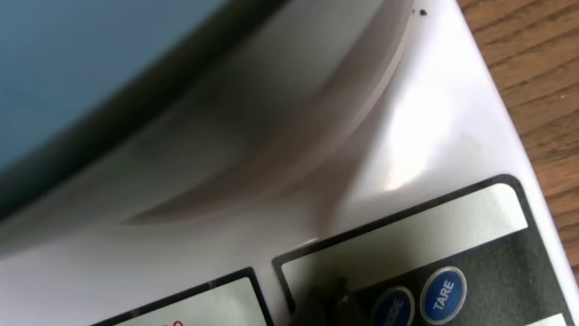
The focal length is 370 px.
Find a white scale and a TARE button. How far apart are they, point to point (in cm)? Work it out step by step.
White scale: pixel (94, 324), depth ~ 9.9 cm
TARE button: pixel (443, 289), depth ~ 9.6 cm
Gap across the image ~ 9.3 cm
Depth gap = 9.9 - 9.6 = 0.3 cm
Total distance = sqrt(gap across the image**2 + depth gap**2) = sqrt(9.3**2 + 0.3**2) = 9.3 cm
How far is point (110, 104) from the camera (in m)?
0.08
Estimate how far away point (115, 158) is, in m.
0.09
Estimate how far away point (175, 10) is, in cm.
8.6
